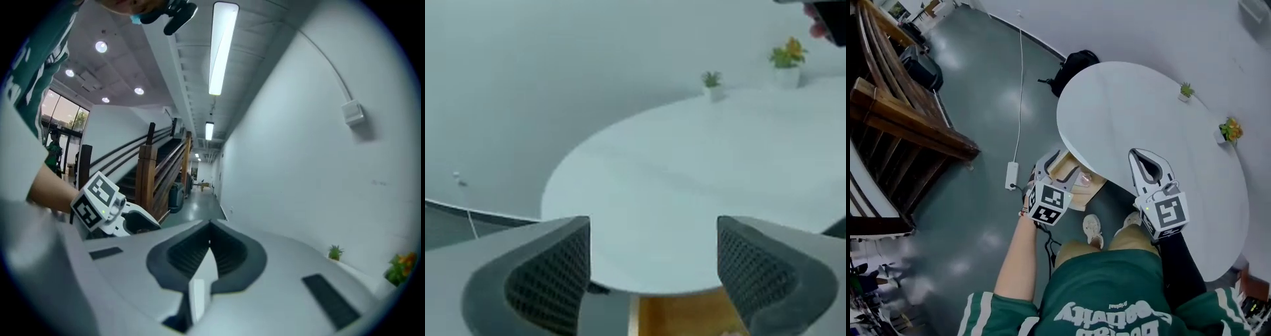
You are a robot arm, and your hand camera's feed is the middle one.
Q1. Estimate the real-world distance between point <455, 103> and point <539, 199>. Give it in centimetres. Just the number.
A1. 74.8

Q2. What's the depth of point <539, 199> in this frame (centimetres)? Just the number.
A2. 125.2

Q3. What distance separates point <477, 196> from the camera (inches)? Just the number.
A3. 57.6

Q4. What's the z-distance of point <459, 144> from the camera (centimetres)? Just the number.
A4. 118.6

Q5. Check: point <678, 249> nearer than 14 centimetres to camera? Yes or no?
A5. No.

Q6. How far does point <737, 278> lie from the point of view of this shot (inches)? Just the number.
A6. 3.3

